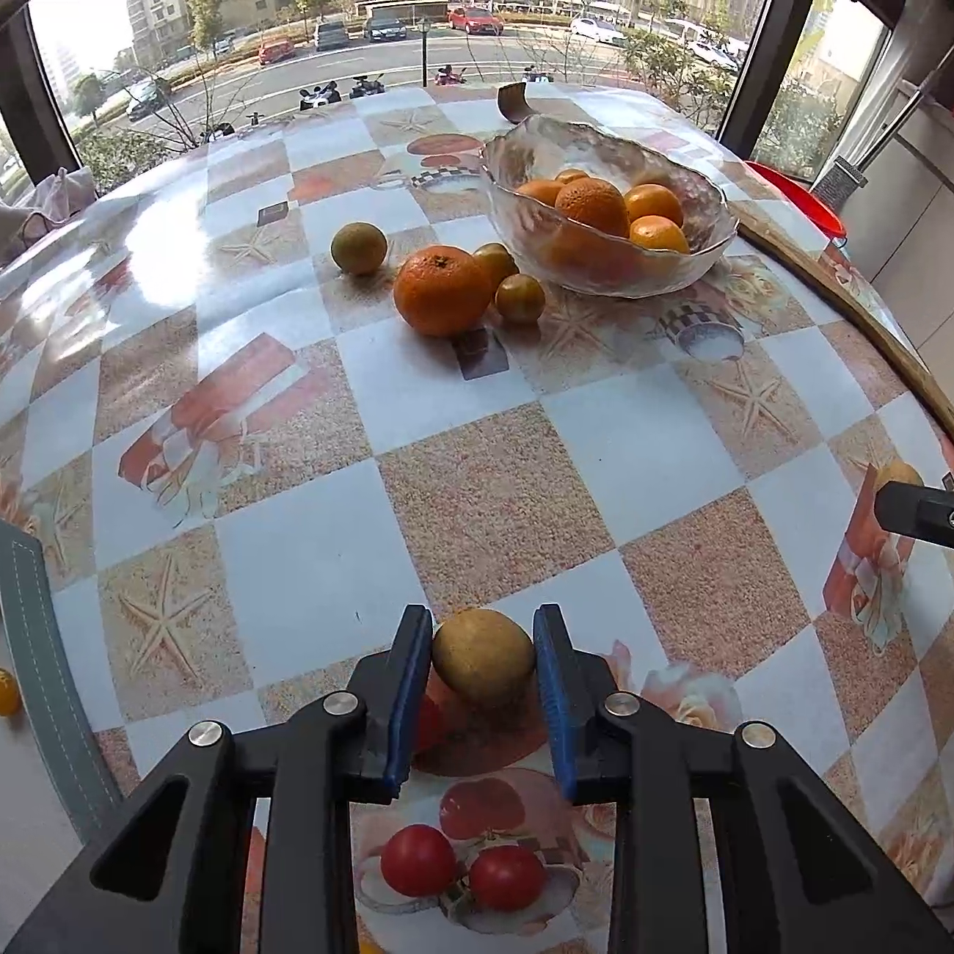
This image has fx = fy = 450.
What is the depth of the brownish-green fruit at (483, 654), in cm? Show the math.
Real size ≈ 2.4 cm
Edge pixels: (463, 698), (503, 614)
Apparent size = √((503 − 463)² + (698 − 614)²) = 93 px
Distance from the camera = focal length × real size ÷ apparent size = 450 × 2.4 ÷ 93 = 11.6 cm
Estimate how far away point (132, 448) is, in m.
0.156
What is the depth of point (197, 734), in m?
0.063
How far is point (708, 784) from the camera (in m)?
0.062
